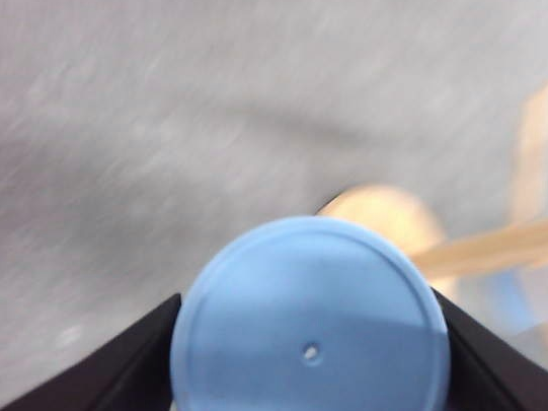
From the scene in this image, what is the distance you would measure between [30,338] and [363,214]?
0.256 meters

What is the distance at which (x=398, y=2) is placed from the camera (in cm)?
51.9

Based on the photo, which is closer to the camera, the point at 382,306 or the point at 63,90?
the point at 382,306

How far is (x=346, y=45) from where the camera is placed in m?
0.462

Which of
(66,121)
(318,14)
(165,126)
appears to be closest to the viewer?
(66,121)

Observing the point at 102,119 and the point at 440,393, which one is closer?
the point at 440,393

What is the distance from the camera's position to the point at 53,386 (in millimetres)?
83

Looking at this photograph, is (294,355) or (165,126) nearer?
(294,355)

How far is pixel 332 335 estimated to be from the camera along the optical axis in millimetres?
90

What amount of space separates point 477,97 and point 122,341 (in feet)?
1.786

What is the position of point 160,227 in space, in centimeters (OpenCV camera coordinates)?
(-7.8, 1.5, 32.5)

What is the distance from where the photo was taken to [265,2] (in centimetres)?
42.7

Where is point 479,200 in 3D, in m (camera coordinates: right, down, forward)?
(0.225, -0.005, 0.492)

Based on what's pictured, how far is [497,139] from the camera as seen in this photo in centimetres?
53.7

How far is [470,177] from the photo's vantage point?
495 mm

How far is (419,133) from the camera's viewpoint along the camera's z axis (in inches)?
18.75

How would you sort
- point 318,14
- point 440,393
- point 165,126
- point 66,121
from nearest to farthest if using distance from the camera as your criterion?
point 440,393
point 66,121
point 165,126
point 318,14

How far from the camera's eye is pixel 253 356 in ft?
0.293

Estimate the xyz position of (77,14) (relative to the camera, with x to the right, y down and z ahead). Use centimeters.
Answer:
(-14.1, -13.7, 34.0)

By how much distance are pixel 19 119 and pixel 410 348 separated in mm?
296

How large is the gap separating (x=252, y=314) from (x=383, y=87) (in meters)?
0.422

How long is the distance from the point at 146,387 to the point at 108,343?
0.012m
